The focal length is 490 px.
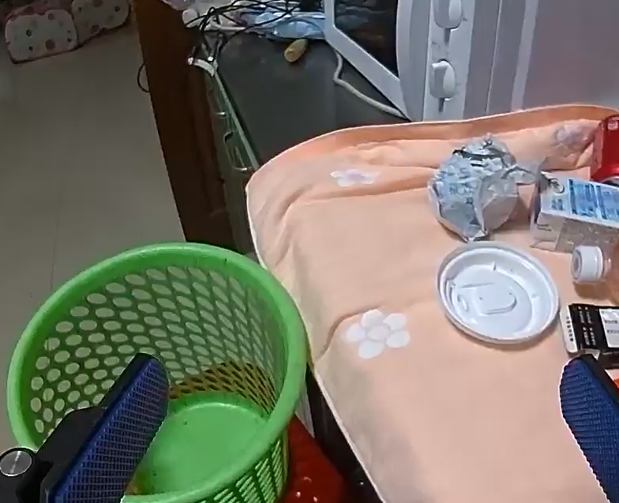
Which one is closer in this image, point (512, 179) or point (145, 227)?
point (512, 179)

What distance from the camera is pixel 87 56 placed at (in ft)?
10.438

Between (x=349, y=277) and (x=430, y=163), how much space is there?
6.11 inches

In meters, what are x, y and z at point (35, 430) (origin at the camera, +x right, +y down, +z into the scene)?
(-0.233, 0.152, 0.342)

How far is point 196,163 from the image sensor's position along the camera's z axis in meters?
1.269

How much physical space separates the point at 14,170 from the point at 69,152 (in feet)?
1.002

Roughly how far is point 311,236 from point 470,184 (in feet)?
0.466

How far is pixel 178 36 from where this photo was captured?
102.0 cm

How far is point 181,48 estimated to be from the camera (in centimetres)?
104.2

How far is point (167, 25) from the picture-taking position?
997mm

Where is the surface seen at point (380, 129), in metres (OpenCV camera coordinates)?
(0.071, -0.122, 0.475)

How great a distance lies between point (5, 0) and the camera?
409.8cm

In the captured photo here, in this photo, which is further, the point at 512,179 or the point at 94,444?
the point at 512,179

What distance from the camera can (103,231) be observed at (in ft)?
5.413

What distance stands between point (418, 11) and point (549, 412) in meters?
0.377

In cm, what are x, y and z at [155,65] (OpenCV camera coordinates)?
(-37.7, -43.4, 105.6)

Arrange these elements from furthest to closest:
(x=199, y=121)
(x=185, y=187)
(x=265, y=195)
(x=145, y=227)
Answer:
(x=145, y=227)
(x=185, y=187)
(x=199, y=121)
(x=265, y=195)

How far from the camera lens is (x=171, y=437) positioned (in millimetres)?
571

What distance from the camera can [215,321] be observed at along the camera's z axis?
0.515 m

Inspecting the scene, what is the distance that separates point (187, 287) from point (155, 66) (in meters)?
0.776

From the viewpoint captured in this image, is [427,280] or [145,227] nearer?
[427,280]

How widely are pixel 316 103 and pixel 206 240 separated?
2.972 ft

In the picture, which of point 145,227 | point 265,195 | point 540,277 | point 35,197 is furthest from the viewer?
point 35,197
